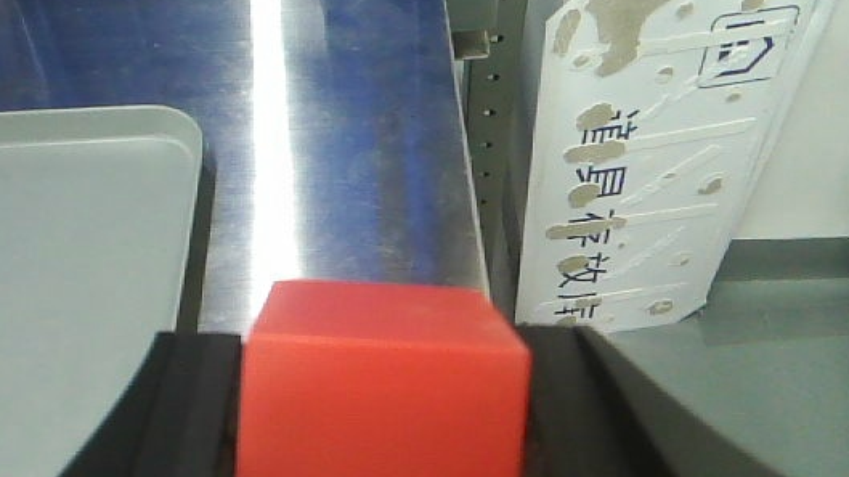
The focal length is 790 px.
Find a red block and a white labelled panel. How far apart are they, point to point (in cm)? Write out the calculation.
Red block: pixel (382, 434), depth ≈ 8.5 cm
White labelled panel: pixel (686, 154), depth ≈ 98.1 cm
Difference in the image plane ≈ 38.5 cm
Depth difference = 98.1 - 8.5 = 89.6 cm
Distance = sqrt(difference in the image plane^2 + depth difference^2) = sqrt(38.5^2 + 89.6^2) = 97.5 cm
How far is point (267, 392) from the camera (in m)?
0.08
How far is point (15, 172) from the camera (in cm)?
41.7
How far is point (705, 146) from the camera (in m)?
0.97
